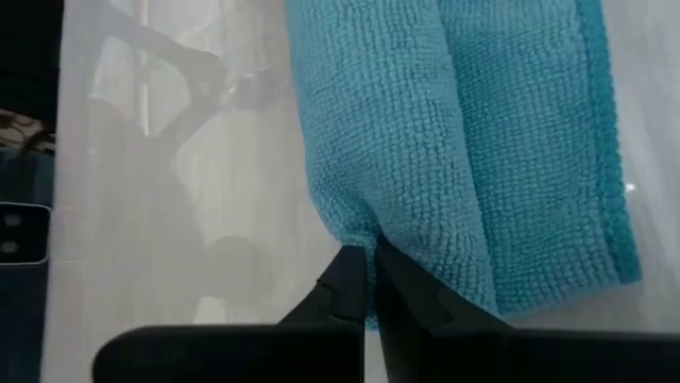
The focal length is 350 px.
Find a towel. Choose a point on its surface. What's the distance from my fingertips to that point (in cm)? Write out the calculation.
Where the fingertips would meet: pixel (373, 252), depth ≈ 10.9 cm
Towel: pixel (432, 159), depth ≈ 9.4 cm
Forward = object depth - fingertip depth = 9.4 - 10.9 = -1.5 cm
Right of the fingertips ≈ 1.5 cm
Down from the fingertips ≈ -2.8 cm
Straight-line distance = sqrt(forward^2 + right^2 + down^2) = sqrt((-1.5)^2 + 1.5^2 + (-2.8)^2) = 3.5 cm
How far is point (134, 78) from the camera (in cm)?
23.0
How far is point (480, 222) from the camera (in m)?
0.100
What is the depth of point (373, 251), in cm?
9.7
